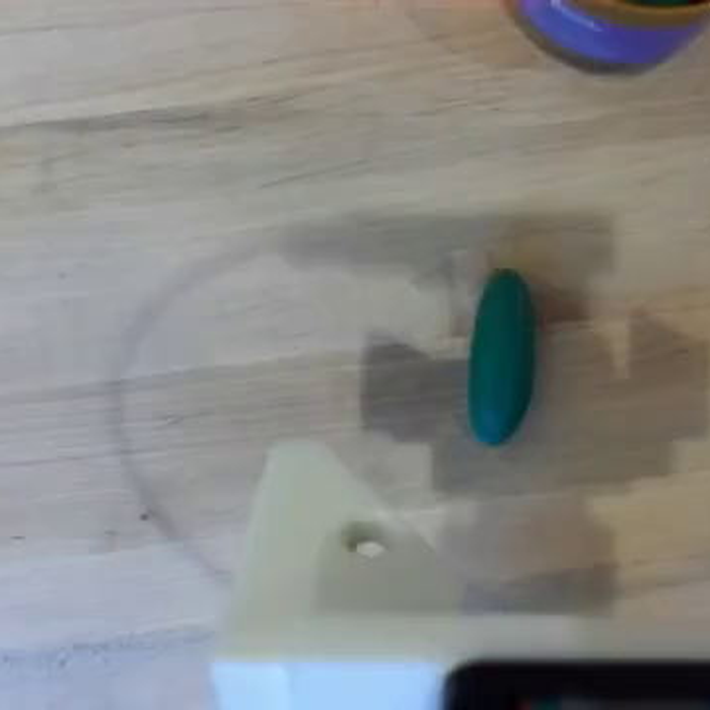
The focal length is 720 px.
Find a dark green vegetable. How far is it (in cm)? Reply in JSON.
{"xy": [503, 336], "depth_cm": 36.2}
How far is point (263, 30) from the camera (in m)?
0.375
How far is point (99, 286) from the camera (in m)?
0.380
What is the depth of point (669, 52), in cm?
35.2
